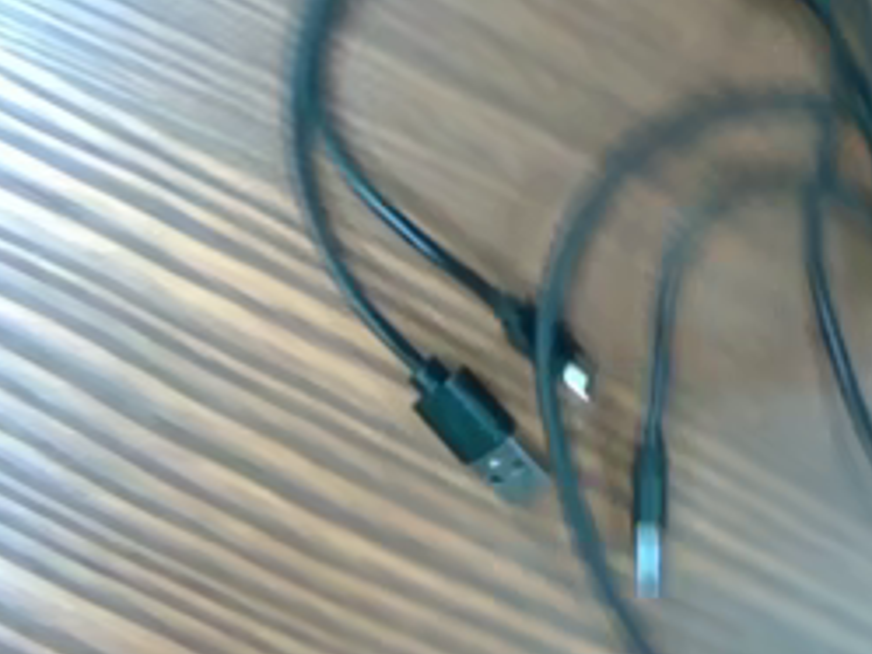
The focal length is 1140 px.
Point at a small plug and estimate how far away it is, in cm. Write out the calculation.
Pixel: (471, 421)
Endpoints: (427, 372), (535, 496)
Apparent size = √((535 - 427)² + (496 - 372)²) = 164 px
Physical size ≈ 3.6 cm
Distance = focal length · physical size / apparent size = 1140 · 3.6 / 164 = 25.0 cm
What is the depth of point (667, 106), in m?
0.24
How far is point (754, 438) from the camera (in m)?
0.26
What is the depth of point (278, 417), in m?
0.23
